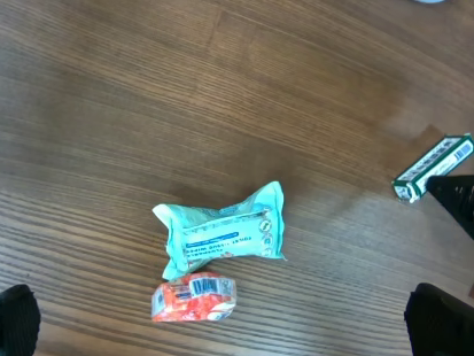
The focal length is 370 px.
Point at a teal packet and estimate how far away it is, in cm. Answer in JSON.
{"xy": [238, 230], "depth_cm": 33.6}
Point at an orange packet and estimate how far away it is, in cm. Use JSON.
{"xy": [196, 298], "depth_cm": 33.0}
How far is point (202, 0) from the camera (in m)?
0.348
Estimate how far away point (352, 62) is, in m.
0.399
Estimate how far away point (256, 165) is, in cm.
38.1
